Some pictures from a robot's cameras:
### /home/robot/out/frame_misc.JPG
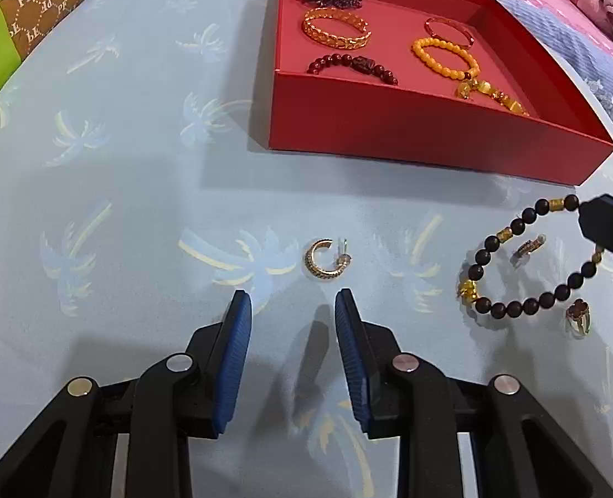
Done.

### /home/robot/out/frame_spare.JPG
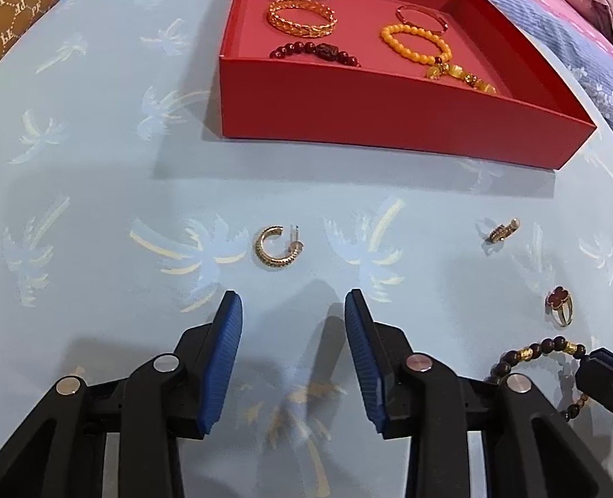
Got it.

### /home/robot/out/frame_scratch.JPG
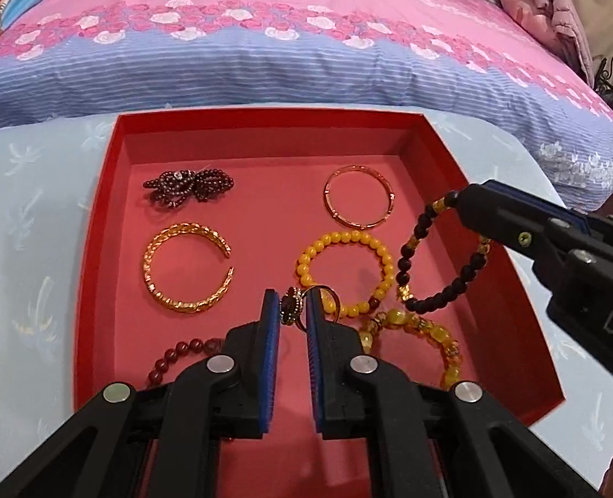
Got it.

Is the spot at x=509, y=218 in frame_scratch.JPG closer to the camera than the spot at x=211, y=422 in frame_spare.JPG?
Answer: No.
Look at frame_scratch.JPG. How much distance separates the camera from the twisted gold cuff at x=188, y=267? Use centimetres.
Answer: 20.3
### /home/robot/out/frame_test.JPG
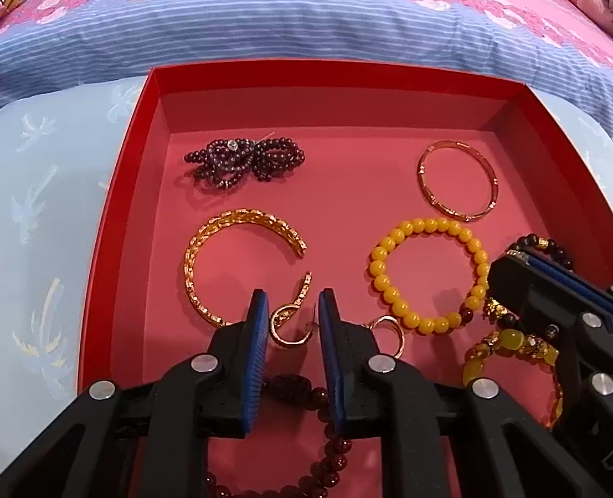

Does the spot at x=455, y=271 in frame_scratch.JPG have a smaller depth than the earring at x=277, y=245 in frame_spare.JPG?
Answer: No.
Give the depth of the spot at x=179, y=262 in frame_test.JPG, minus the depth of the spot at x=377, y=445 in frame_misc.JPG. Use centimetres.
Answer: 3.2
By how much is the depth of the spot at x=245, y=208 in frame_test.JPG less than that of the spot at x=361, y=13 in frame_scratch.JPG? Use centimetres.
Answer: 25.0
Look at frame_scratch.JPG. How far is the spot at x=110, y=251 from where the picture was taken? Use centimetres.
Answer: 17.8
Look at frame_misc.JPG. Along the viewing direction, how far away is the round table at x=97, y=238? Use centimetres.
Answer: 13.5
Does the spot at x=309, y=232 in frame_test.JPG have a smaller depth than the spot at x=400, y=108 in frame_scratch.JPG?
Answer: Yes.
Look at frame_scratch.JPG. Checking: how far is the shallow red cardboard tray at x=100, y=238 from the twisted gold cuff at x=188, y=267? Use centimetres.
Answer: 5.9
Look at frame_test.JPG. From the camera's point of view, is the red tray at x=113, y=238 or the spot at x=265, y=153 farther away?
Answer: spot at x=265, y=153
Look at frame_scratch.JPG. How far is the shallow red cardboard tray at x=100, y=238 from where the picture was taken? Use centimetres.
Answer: 16.3
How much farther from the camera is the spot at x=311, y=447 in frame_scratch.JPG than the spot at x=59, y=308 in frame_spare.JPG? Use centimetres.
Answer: 4.8
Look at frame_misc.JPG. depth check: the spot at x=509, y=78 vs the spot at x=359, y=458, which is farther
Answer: spot at x=509, y=78
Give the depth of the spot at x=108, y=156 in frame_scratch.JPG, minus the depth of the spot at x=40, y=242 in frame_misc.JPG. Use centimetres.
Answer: 5.0
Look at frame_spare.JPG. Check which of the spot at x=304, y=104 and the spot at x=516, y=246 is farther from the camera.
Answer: spot at x=516, y=246
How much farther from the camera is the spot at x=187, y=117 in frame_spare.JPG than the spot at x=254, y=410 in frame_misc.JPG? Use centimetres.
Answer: 4.9
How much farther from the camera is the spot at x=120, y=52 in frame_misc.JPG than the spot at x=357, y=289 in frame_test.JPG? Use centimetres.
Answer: 4.0
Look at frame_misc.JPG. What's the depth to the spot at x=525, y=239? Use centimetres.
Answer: 17.4
